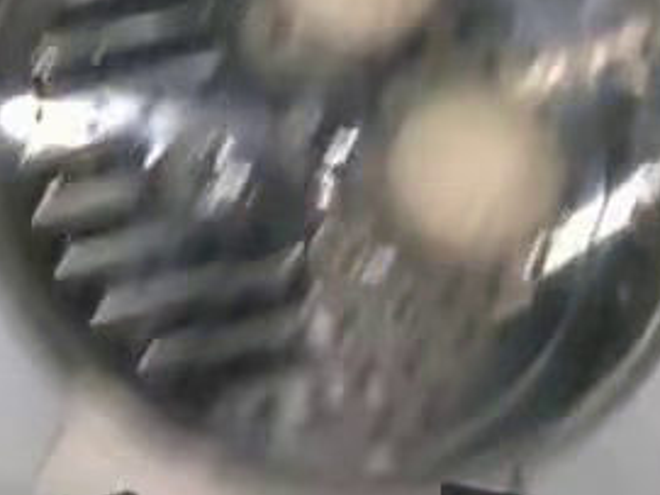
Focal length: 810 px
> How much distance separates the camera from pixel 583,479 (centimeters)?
Around 51.5 centimeters.
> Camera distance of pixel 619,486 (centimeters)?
Around 52.1 centimeters.
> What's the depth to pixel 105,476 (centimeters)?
Around 43.7 centimeters.
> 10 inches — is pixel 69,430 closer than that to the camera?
No.
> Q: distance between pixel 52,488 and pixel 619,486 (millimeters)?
Around 354 millimeters.
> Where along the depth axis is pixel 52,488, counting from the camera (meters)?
Around 0.428 meters.
